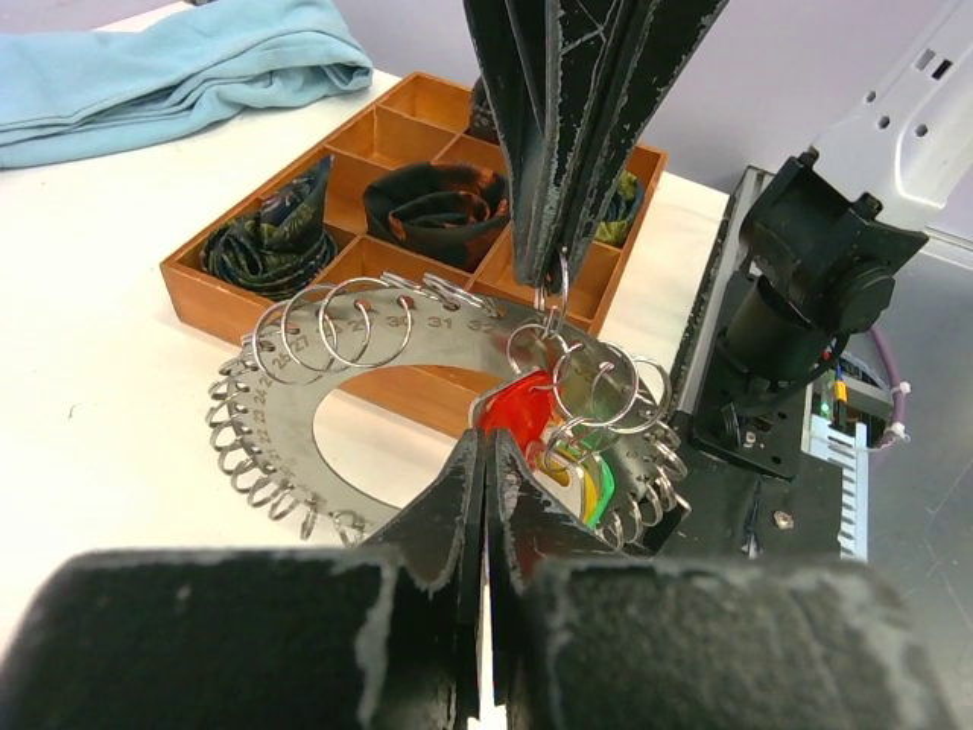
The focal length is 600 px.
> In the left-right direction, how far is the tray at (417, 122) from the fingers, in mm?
Left: 63 millimeters.
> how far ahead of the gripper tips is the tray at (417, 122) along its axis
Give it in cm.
Roughly 41.1 centimeters.
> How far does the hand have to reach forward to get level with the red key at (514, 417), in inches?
Roughly 0.3 inches.
